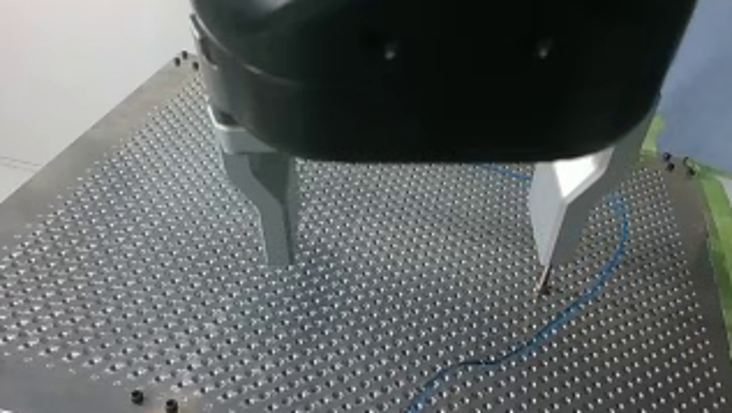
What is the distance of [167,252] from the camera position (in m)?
0.733

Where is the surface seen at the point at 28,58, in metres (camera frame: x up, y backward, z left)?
(0.367, -1.760, 0.838)

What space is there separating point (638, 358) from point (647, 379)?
27mm

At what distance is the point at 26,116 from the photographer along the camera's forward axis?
185.9 cm

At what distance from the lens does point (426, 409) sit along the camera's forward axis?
606mm

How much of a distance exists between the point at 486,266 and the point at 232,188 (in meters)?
0.315

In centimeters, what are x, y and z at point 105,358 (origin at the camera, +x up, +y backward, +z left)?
(-13.2, -60.4, 22.6)

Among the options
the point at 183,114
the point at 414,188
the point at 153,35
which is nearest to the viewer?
the point at 414,188

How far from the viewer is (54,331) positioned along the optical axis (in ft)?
2.044

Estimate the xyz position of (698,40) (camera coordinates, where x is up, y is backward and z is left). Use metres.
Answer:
(0.314, -1.343, -0.629)

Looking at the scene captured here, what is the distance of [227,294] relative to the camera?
692mm

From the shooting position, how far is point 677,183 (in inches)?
39.76

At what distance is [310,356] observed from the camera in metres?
0.639

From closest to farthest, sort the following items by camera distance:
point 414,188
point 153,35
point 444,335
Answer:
point 444,335, point 414,188, point 153,35

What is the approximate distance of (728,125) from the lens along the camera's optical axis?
48.58 inches

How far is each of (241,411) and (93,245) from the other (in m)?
0.266

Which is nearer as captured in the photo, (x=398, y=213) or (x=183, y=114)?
(x=398, y=213)

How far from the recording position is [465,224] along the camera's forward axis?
851mm

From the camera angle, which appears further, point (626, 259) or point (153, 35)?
point (153, 35)

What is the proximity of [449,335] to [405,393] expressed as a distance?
92mm

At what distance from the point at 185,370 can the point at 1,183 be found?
5.086 ft

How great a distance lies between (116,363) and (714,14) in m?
1.275
